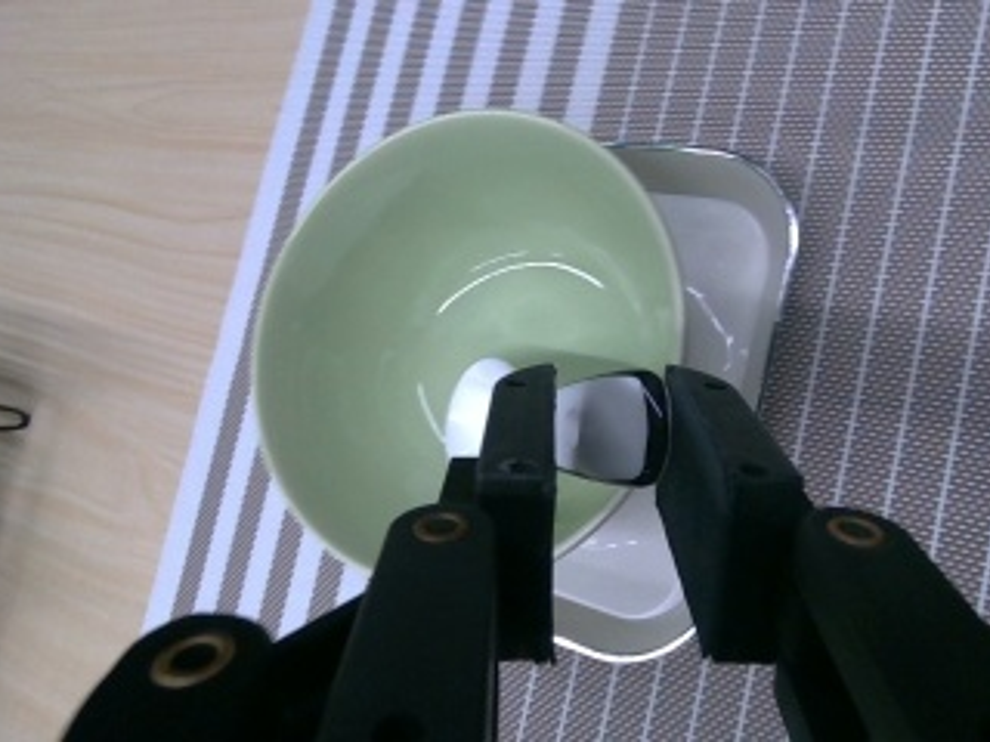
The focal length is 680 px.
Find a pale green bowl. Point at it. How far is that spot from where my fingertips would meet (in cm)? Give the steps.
Where the fingertips would meet: pixel (593, 410), depth ≈ 11.2 cm
Pale green bowl: pixel (481, 248), depth ≈ 21.4 cm
Forward = object depth - fingertip depth = 21.4 - 11.2 = 10.2 cm
Right of the fingertips ≈ -2.8 cm
Down from the fingertips ≈ -4.5 cm
Straight-line distance = √(forward² + right² + down²) = √(10.2² + (-2.8)² + (-4.5)²) = 11.5 cm
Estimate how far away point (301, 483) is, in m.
0.182
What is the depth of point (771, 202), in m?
0.196
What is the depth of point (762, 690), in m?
0.189
